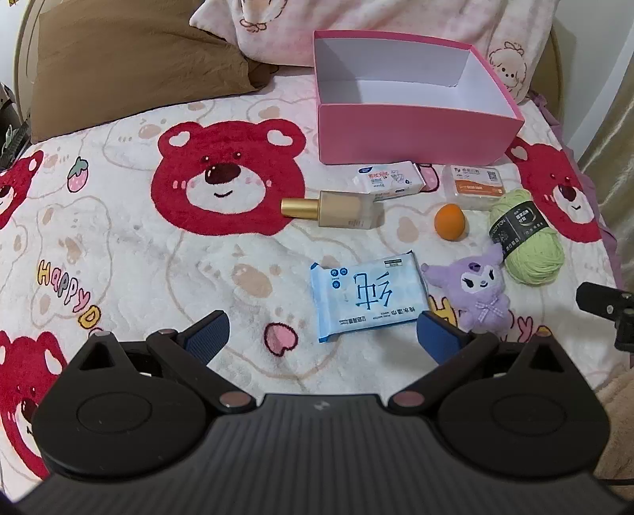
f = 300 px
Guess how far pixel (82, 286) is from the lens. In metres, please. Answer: 0.292 m
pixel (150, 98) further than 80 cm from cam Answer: no
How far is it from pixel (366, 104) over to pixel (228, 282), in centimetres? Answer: 24.1 cm
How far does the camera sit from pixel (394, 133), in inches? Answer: 13.1 in
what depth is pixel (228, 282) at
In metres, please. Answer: 0.308 m
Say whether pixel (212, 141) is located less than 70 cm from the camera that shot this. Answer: yes
